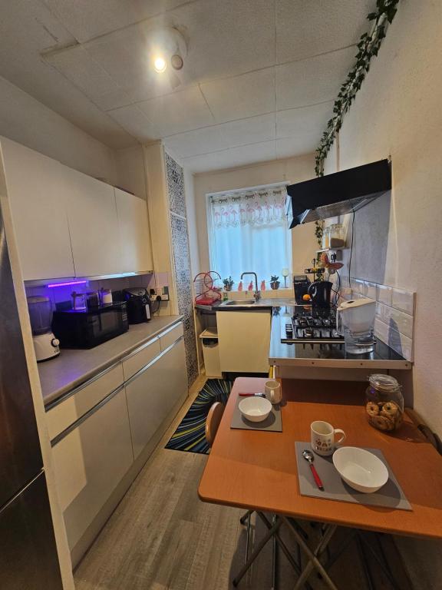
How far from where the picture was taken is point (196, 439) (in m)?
1.93

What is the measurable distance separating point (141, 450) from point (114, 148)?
2.75 metres

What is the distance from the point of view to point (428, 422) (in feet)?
3.01

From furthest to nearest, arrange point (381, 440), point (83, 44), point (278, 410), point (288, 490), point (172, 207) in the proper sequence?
point (172, 207) → point (83, 44) → point (278, 410) → point (381, 440) → point (288, 490)

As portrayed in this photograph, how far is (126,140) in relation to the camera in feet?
7.49

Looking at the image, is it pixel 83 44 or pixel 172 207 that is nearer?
pixel 83 44

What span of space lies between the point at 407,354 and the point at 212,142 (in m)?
2.46

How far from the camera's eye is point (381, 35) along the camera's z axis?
116 centimetres

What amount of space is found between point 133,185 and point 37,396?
7.37 feet

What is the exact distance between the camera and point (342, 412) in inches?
40.6

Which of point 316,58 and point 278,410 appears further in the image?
point 316,58

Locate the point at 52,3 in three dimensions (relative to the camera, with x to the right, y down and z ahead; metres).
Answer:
(-0.76, -1.31, 1.07)

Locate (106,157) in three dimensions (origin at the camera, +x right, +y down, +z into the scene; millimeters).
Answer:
(-1139, -1360, 2346)

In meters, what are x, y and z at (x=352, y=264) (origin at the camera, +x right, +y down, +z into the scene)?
(0.99, -0.23, 1.78)

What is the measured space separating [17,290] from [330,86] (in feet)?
7.51

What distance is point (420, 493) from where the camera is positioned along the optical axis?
2.18 ft

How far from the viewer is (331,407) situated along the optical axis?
1077mm

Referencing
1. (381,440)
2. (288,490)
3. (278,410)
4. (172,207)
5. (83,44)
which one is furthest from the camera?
(172,207)

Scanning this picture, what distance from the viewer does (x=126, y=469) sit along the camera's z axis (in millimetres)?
1495

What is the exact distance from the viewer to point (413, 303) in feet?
3.25

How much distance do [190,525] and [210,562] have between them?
209 mm

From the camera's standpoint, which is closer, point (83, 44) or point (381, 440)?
point (381, 440)

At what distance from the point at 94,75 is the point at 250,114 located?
3.88ft
